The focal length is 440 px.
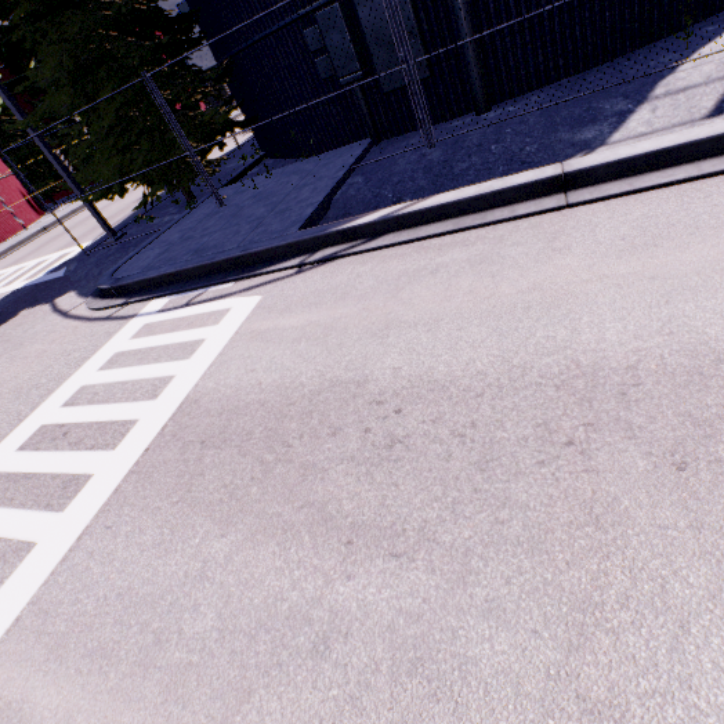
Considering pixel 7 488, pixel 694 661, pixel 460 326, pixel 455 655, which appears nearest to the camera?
pixel 694 661

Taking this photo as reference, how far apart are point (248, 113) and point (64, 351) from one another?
9.78 m

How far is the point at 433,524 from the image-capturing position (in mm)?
2736

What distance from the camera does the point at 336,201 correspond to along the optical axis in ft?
26.9

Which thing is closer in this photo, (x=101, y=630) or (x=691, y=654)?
(x=691, y=654)

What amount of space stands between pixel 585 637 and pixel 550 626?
148 mm

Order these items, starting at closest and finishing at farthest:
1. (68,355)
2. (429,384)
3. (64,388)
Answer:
(429,384)
(64,388)
(68,355)

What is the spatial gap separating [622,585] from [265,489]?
241 cm

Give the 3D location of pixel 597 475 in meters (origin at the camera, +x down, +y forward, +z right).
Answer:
(0.65, 2.55, 1.37)

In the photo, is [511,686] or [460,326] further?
[460,326]

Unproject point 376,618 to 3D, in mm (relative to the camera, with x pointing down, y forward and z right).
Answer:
(1379, 2467, 83)

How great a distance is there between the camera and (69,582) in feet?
11.7

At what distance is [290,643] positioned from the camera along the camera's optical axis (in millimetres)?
2552

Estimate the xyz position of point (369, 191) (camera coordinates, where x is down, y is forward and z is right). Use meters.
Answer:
(-3.13, 7.91, 0.15)

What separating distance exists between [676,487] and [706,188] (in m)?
3.51

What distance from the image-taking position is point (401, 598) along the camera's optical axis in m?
2.49

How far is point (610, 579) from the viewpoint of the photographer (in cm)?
216

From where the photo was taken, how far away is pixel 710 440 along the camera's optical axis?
8.03 feet

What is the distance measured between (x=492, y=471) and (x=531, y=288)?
6.68 ft

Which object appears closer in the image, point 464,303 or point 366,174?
point 464,303

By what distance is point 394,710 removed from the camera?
2.13 meters

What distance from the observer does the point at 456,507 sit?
2.76 m

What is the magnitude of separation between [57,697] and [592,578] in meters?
3.22
